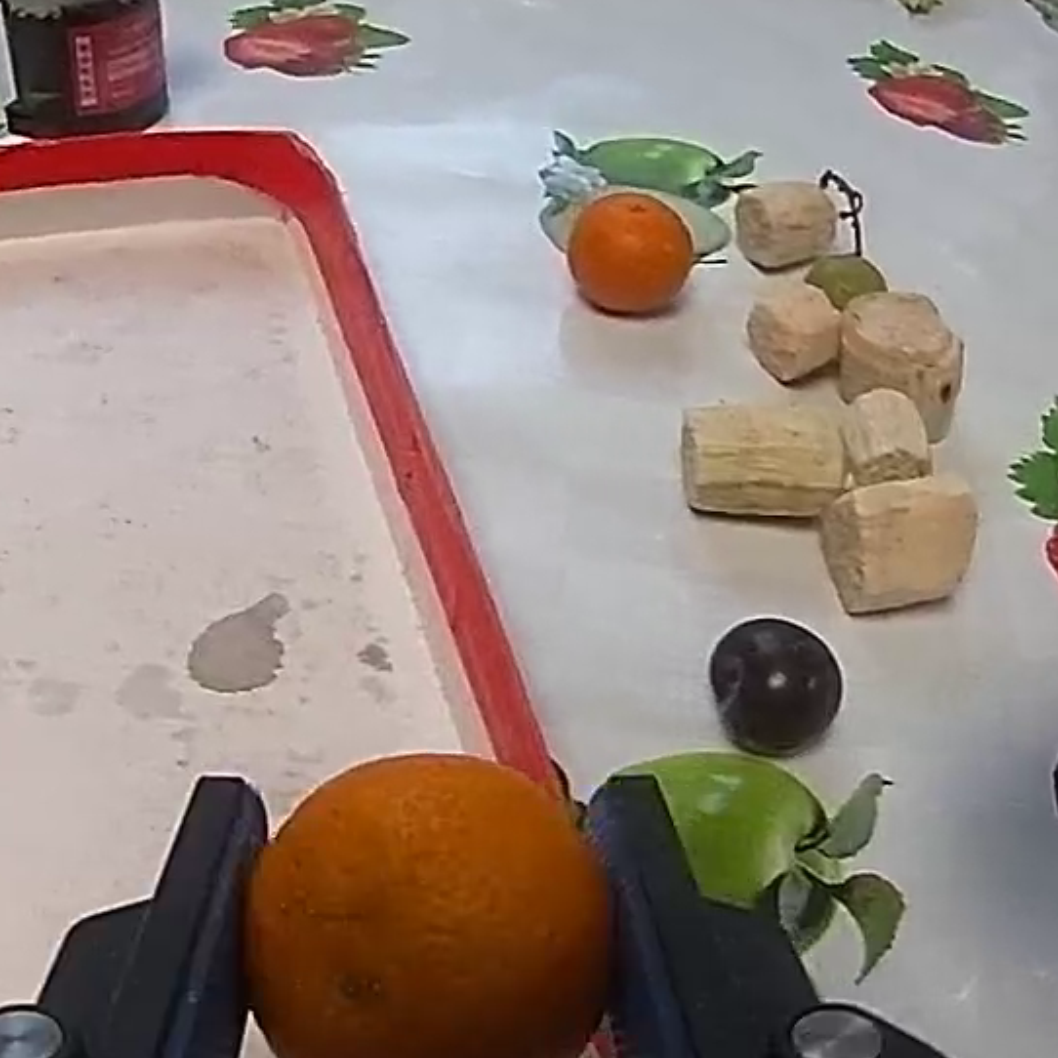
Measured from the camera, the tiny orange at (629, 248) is 0.33 m away.
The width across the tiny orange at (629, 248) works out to 0.04 m.
